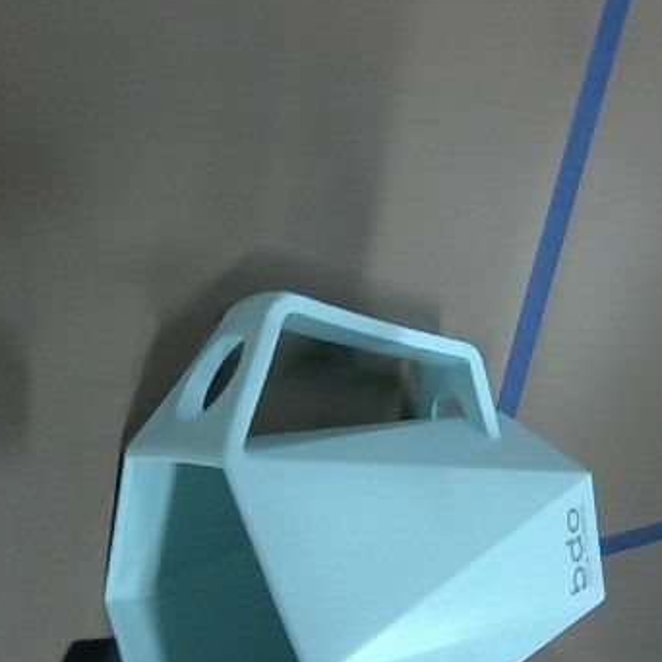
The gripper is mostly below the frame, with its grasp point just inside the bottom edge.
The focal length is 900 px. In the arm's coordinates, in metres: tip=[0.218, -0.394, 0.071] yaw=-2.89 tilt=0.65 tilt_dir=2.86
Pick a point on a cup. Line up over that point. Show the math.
Cup: pixel (355, 601)
Going straight down, the gripper lands at: (364, 628)
Offset right in the image ≈ 0.001 m
Offset up in the image ≈ 0.002 m
Image right, in the arm's axes = (cos(yaw), sin(yaw)) = (cos(-2.89), sin(-2.89)) = (-0.969, -0.249)
Image up, in the arm's axes = (-sin(yaw), cos(yaw)) = (0.249, -0.969)
Move = offset right · image right + offset up · image up = 0.001 · (-0.969, -0.249) + 0.002 · (0.249, -0.969) = (0.000, -0.002) m
Goal = tip + move = (0.218, -0.394) + (0.000, -0.002) = (0.218, -0.396) m
Distance to move = √(0.000² + (-0.002)²) = 0.002 m
Lined up before moving (within 0.02 m)? 0.002 < 0.02, so yes
